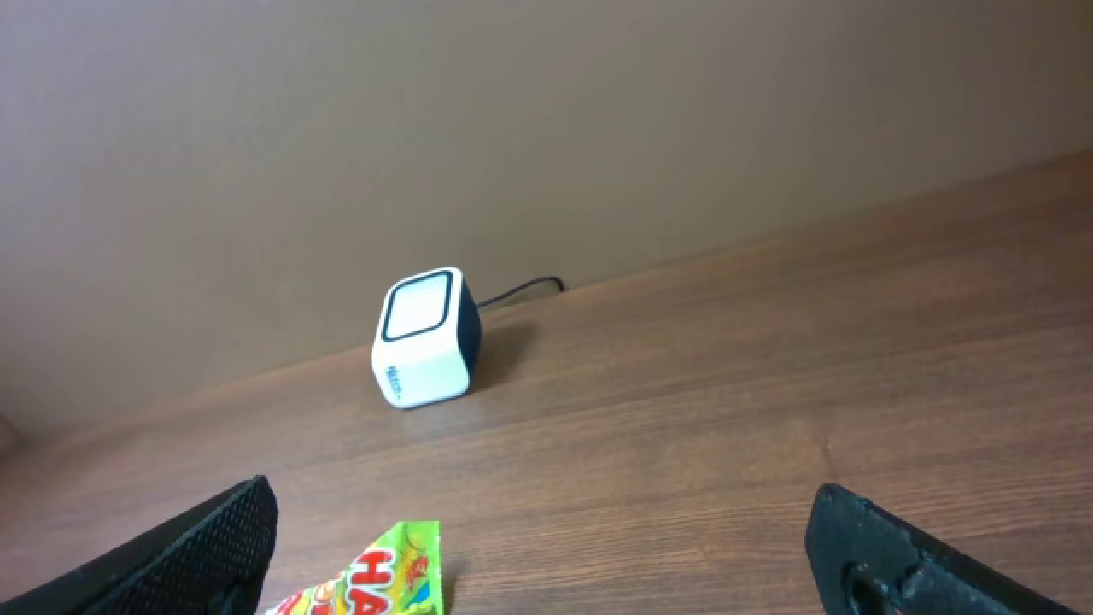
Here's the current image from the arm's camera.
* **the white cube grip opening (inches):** 4.4
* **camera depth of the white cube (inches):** 19.8
